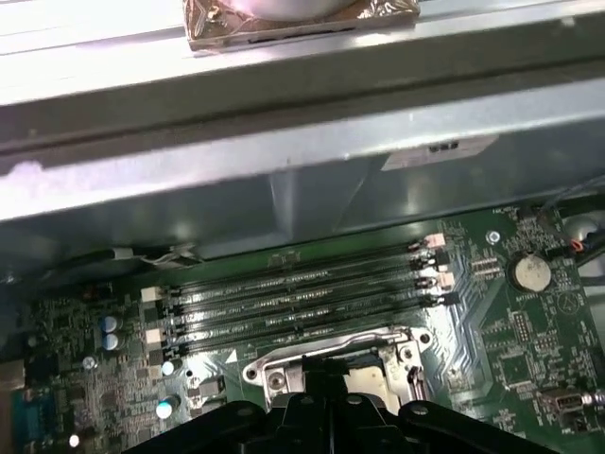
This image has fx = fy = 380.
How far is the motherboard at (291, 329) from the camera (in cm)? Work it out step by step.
Actual size: about 30.8 cm
Endpoints: (34, 330), (594, 329)
Size in the image = sqrt((594 - 34)^2 + (330 - 329)^2) = 560 px
Depth = focal length * actual size / size in the image = 380 * 30.8 / 560 = 20.9 cm
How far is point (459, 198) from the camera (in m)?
0.18
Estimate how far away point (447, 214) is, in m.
0.21
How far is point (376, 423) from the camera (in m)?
0.10
